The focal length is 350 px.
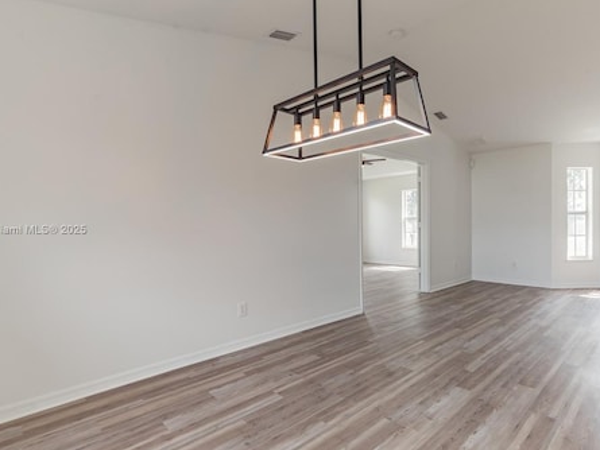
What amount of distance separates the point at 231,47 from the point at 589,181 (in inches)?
265

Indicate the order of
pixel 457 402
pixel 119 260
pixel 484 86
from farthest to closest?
pixel 484 86 → pixel 119 260 → pixel 457 402

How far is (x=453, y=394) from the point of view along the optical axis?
2.56 m

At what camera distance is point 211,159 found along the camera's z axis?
362 cm

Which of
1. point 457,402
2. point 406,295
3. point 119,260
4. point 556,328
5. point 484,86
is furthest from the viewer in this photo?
point 406,295

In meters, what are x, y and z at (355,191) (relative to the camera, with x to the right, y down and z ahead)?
(0.81, -0.46, 4.79)

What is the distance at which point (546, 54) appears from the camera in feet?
12.2

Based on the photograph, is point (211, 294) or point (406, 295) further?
point (406, 295)

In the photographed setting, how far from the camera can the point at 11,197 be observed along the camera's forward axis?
2844 mm

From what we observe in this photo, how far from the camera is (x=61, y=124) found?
3000 millimetres

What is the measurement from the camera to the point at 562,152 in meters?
6.00

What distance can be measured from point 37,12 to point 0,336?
2402mm

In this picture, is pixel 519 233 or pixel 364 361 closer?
pixel 364 361

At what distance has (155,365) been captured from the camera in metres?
3.34

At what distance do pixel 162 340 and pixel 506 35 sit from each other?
4761 millimetres

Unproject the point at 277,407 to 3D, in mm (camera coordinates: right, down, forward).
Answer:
(-147, 1364, 2609)

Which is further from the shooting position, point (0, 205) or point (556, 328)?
point (556, 328)

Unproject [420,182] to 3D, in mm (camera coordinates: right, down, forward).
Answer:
(2211, -763, 6051)

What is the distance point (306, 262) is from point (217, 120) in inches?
74.1

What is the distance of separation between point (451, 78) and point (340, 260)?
300cm

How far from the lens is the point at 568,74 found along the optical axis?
3.94 meters

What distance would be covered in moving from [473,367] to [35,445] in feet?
10.9

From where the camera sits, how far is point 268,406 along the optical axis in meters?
2.64
